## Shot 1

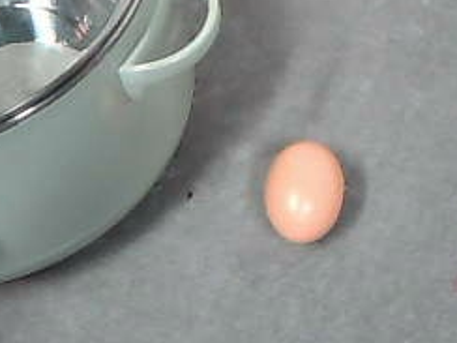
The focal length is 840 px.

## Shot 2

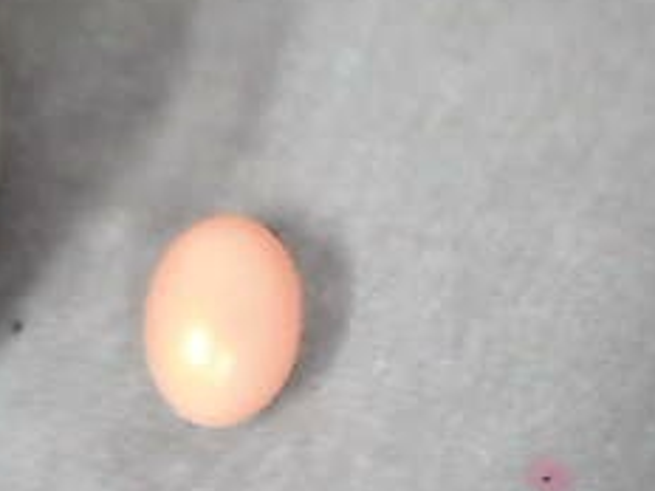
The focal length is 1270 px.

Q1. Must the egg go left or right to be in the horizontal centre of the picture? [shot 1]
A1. left

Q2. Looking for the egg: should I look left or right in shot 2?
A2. left

